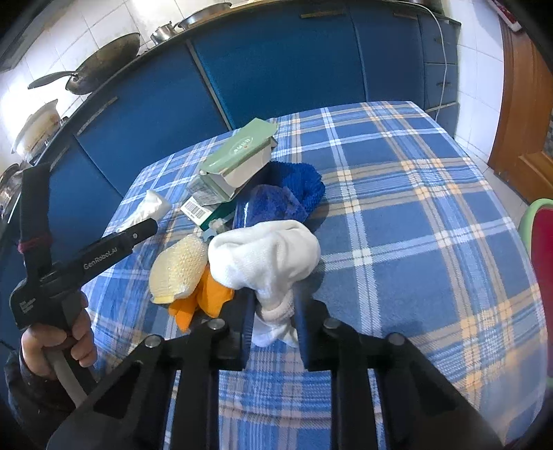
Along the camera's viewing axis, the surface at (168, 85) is 0.378 meters out.
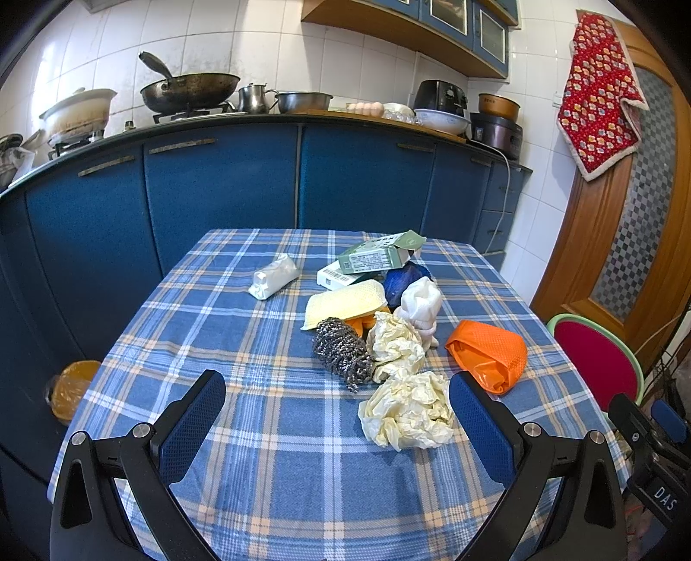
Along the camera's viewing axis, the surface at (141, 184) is 0.439 meters out.
